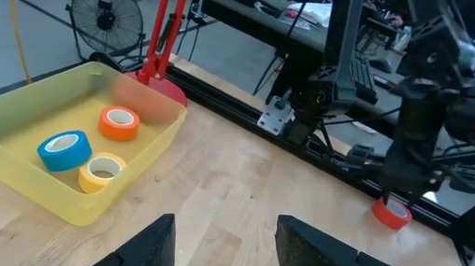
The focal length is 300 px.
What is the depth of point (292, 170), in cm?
58.0
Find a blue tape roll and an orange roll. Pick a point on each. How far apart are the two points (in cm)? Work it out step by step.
Blue tape roll: pixel (65, 150), depth ≈ 36.5 cm
Orange roll: pixel (120, 120), depth ≈ 49.3 cm
Difference in the image plane ≈ 6.7 cm
Depth difference = 49.3 - 36.5 = 12.8 cm
Distance = √(difference in the image plane² + depth difference²) = √(6.7² + 12.8²) = 14.4 cm
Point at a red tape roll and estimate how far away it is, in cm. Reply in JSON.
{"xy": [394, 215], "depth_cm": 53.8}
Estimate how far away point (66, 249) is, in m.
0.323
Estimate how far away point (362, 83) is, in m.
0.828
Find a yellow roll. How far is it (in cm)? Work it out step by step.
Pixel: (105, 164)
Edges: (81, 187), (115, 156)
Size in pixels = √((115 - 81)² + (187 - 156)²) = 46 px
True size ≈ 6.2 cm
Distance = focal length × true size / size in pixels = 300 × 6.2 / 46 = 40.4 cm
